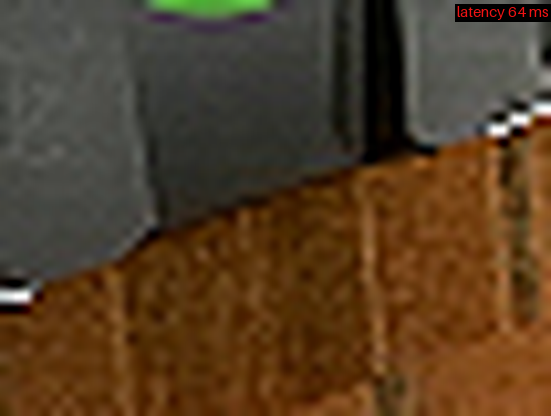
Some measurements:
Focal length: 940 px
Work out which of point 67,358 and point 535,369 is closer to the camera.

Point 67,358.

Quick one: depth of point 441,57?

~616 mm.

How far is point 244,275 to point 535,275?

~376 mm.

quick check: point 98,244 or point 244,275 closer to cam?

Point 98,244.

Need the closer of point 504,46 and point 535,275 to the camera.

Point 504,46.

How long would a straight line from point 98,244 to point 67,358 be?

~321 mm.

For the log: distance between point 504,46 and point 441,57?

~59 mm.

